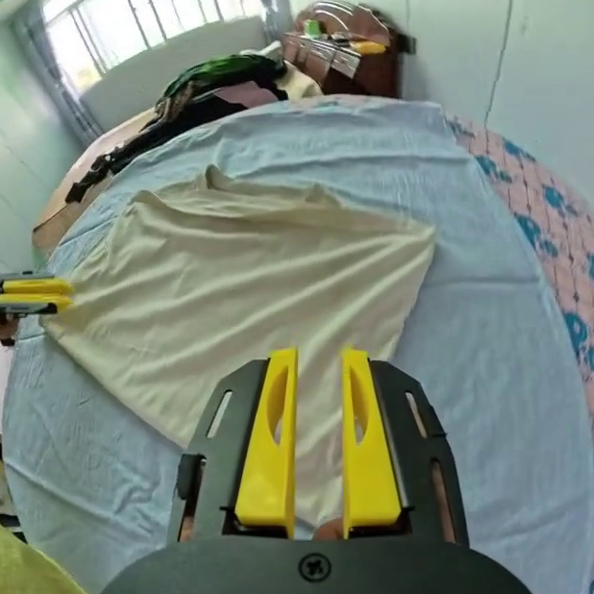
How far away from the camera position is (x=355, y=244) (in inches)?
16.50

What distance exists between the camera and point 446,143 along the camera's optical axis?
22.86 inches

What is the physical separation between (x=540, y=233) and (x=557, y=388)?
0.332 m

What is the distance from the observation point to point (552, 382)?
0.263m

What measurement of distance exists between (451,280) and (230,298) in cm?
34.1

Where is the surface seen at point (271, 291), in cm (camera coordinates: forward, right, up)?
(40.5, -3.8, 0.9)

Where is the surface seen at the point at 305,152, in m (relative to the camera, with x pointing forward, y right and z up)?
(0.618, 0.014, 0.352)

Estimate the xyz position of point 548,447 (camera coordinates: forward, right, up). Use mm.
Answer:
(217, 341, -178)

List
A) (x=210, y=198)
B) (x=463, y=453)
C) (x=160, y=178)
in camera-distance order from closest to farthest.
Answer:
(x=463, y=453), (x=210, y=198), (x=160, y=178)

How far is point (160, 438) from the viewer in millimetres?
316

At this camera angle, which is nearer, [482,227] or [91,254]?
[482,227]

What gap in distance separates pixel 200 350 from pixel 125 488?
0.245 metres

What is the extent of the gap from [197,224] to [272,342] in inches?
12.54

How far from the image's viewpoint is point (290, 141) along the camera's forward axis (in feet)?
2.171

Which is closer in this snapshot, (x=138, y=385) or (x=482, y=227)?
(x=138, y=385)

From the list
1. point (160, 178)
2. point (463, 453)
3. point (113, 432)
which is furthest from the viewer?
point (160, 178)

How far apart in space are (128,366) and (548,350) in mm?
671

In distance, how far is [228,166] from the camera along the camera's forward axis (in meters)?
0.645

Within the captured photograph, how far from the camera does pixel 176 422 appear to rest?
32.6 cm

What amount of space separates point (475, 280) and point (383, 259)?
0.152 m

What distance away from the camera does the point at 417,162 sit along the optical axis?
543mm

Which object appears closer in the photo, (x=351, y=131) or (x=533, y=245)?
(x=533, y=245)

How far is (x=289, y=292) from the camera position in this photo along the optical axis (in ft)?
1.307
